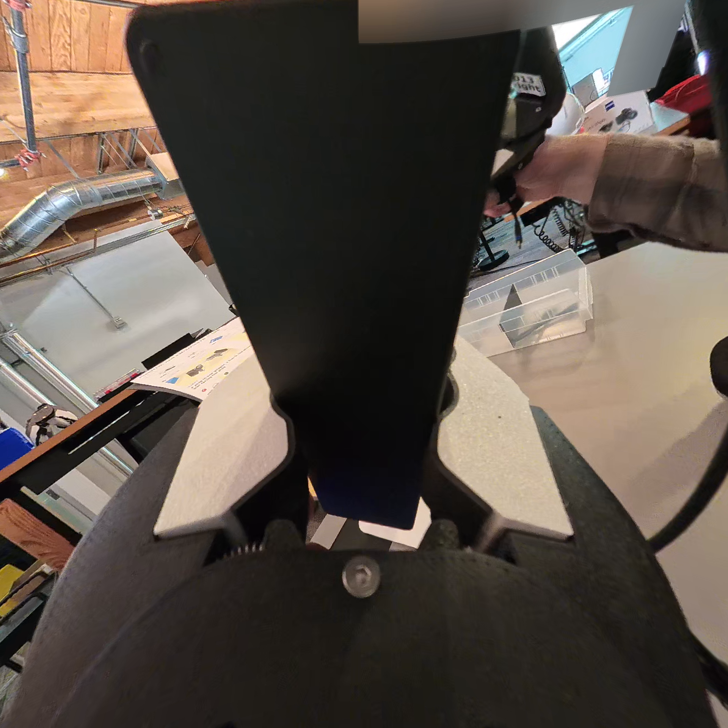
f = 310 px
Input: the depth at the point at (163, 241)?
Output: 437.0 cm
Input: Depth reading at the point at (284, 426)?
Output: 8.1 cm
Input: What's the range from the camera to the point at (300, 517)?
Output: 13.0 cm
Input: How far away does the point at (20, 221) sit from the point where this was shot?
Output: 243.4 cm
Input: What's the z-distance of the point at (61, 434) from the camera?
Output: 110.7 cm
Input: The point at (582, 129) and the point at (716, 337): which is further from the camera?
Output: the point at (582, 129)
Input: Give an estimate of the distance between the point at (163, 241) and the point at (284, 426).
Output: 544.1 cm
